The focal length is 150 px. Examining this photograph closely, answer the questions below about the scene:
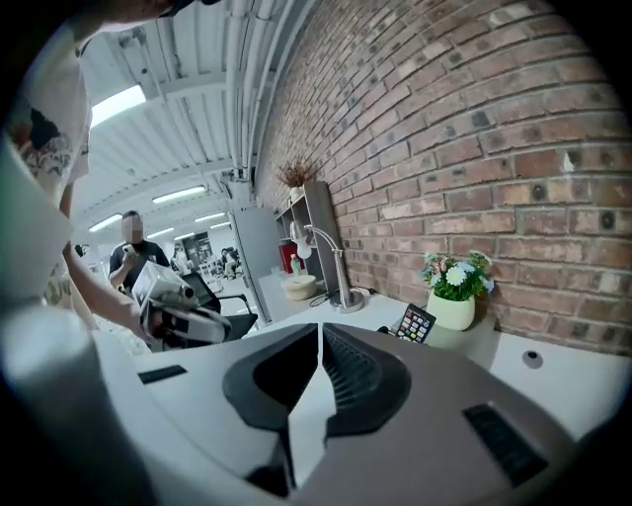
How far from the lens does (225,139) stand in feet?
6.286

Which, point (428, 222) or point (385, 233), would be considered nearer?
point (428, 222)

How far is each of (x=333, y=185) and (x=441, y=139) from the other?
0.526m

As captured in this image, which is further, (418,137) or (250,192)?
(250,192)

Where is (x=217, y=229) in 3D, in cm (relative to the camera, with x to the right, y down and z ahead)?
(-288.3, -57.7, 374.2)

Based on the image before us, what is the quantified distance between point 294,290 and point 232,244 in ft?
12.948

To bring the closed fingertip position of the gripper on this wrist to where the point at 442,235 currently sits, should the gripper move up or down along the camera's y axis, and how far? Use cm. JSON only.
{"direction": "up", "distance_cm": 9.3}

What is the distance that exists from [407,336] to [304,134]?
1.103 meters

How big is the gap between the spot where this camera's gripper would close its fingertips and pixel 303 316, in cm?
55.7

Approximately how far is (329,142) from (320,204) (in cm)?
31.6

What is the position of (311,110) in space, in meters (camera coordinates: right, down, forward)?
(-0.048, -0.809, 0.680)

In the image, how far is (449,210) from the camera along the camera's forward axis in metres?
0.311

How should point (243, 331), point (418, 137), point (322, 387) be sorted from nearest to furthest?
point (322, 387) < point (418, 137) < point (243, 331)

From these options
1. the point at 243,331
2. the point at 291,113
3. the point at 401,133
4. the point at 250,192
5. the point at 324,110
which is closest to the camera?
the point at 401,133

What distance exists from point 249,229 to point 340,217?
135.6 cm

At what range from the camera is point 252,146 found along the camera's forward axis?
1.834 m

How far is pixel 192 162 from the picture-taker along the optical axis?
6.745 feet

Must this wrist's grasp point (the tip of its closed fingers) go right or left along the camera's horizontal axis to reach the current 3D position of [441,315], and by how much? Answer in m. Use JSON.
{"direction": "right", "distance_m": 0.306}

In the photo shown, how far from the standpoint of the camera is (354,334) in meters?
0.090

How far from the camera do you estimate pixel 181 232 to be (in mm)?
3145

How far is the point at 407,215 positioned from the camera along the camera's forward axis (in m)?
0.431

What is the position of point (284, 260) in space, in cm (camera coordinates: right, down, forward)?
(-33.2, 9.7, 139.8)

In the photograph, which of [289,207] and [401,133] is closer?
[401,133]

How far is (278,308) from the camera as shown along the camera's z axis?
759mm

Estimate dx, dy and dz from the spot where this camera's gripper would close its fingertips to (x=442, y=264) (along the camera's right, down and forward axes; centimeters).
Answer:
(28.1, -2.1, 17.3)

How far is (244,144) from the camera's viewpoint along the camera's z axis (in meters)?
1.733

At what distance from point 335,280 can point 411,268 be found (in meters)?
0.416
